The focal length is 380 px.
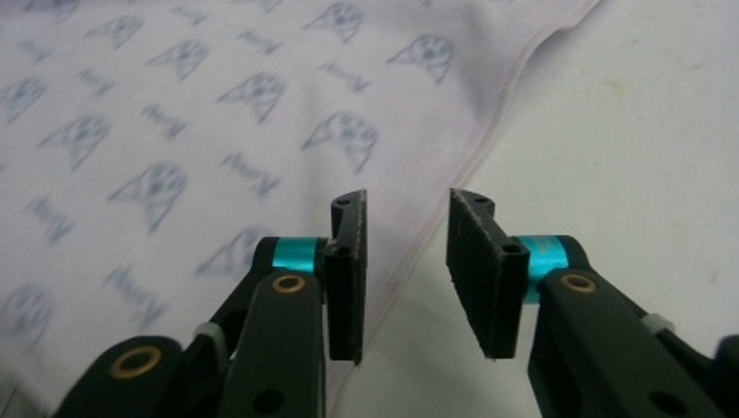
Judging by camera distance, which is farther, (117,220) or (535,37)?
(535,37)

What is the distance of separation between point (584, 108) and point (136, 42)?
22.1 cm

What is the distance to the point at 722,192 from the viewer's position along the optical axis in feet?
0.423

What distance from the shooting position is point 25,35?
0.699 ft

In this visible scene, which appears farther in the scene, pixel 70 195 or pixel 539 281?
pixel 70 195

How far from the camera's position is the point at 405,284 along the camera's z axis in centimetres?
11.9

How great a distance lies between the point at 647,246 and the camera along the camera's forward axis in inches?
4.75

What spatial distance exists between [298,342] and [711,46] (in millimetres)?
215

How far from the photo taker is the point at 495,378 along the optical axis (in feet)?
0.339

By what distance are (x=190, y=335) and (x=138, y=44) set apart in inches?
6.57

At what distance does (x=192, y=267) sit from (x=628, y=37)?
0.684 ft

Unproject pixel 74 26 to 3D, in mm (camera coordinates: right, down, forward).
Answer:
(-168, -103, 214)

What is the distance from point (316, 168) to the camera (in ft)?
0.480

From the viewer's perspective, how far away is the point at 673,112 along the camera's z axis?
14.8 centimetres

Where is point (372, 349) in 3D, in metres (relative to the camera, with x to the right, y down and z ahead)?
(0.001, 0.041, 0.110)

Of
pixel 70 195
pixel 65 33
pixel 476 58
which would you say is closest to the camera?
pixel 70 195

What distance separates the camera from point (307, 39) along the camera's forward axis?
0.189 meters
